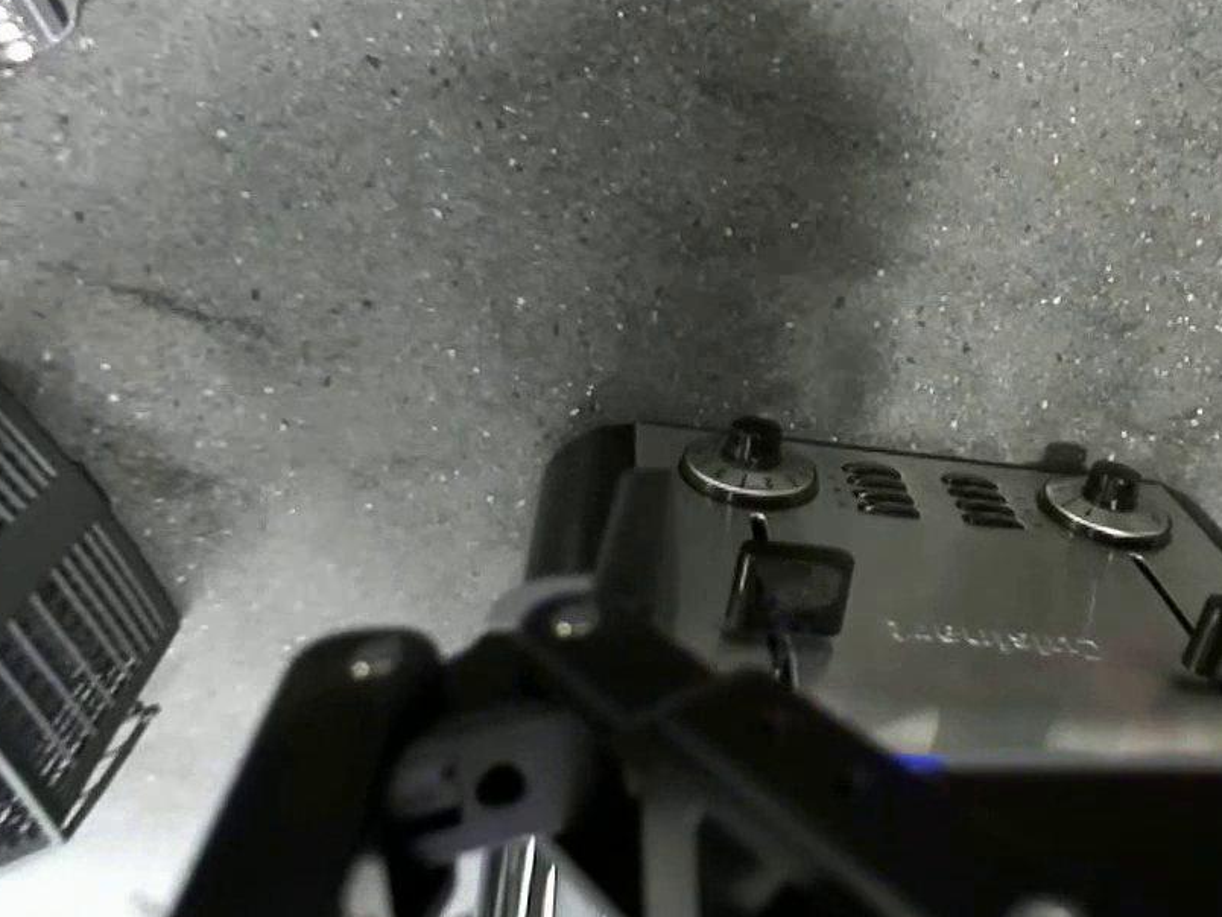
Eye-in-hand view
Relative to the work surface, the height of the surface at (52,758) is 98 millimetres.
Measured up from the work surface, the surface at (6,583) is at 70 millimetres.
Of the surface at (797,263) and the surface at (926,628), the surface at (797,263) is lower.
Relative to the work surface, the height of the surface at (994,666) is 138 millimetres.
